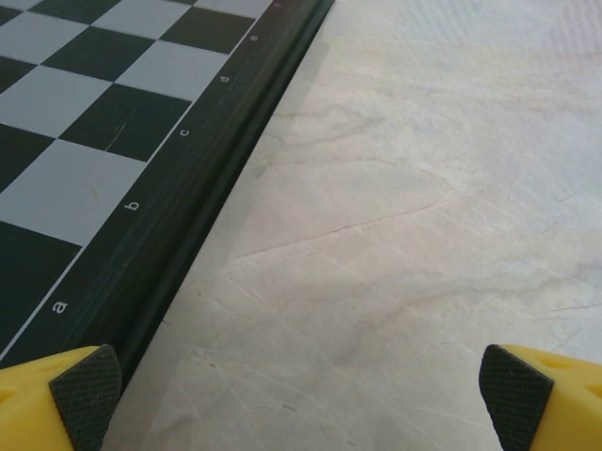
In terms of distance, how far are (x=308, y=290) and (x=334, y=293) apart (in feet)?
0.037

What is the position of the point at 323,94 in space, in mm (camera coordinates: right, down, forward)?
(17, -85, 236)

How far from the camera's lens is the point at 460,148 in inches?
8.34

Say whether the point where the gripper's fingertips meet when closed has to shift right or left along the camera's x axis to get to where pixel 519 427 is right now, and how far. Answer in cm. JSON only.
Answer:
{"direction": "right", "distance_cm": 4.7}

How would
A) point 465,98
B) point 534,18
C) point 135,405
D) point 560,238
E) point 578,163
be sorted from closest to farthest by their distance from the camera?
point 135,405 → point 560,238 → point 578,163 → point 465,98 → point 534,18

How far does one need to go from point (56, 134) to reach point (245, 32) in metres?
0.109

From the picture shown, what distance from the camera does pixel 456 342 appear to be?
14.7 cm

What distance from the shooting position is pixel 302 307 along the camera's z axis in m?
0.152

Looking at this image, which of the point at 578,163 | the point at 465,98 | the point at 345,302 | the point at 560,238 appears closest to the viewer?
the point at 345,302

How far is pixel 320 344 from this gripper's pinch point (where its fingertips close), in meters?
0.053

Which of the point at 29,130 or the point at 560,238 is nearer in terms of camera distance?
the point at 29,130

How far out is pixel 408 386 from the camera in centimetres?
13.6

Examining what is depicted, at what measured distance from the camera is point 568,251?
175 mm

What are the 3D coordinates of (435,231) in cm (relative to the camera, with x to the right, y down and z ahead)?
(6.8, 0.2, 17.8)

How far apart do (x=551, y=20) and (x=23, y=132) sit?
387 mm

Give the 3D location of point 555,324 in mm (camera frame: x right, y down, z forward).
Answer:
(109, 41, 153)

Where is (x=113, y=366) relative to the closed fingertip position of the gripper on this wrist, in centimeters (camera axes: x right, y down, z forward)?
(-4.6, -0.1, -0.2)

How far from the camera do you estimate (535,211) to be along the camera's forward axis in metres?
0.188

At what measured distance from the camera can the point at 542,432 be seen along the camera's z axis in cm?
7.1

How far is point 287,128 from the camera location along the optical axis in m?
0.215

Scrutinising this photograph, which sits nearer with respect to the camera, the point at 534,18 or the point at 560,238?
the point at 560,238

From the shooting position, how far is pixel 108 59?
0.177 meters

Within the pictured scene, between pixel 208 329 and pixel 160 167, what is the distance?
6.5cm

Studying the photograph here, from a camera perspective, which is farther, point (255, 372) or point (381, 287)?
point (381, 287)

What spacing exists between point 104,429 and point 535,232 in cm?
19.4

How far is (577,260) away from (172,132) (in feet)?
0.629

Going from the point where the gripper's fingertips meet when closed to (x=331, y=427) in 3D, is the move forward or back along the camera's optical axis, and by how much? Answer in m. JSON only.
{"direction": "forward", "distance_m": 0.035}
